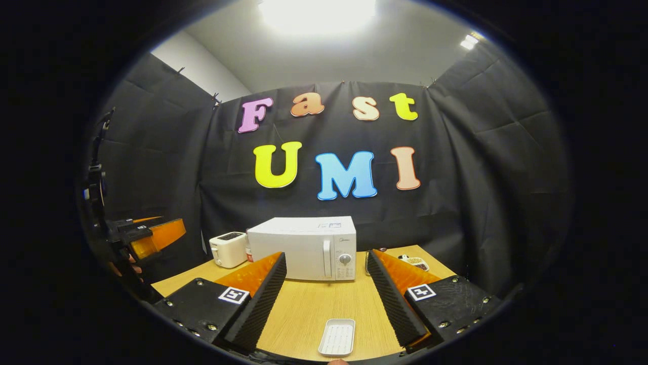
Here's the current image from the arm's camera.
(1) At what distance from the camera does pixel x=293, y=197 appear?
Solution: 36.9 inches
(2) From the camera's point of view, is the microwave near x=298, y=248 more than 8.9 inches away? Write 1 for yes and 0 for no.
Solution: 1
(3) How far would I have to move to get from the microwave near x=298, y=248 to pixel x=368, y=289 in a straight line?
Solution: 11.8 inches
